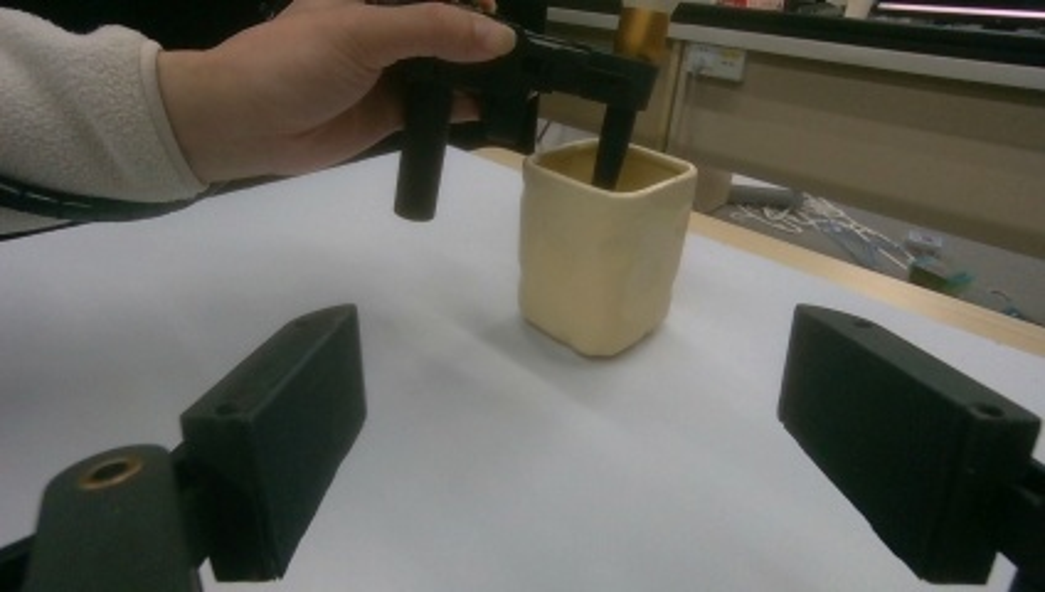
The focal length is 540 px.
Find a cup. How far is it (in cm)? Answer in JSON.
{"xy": [600, 238], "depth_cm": 28.7}
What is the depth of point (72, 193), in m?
0.231
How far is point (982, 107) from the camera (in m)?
1.225
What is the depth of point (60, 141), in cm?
21.7
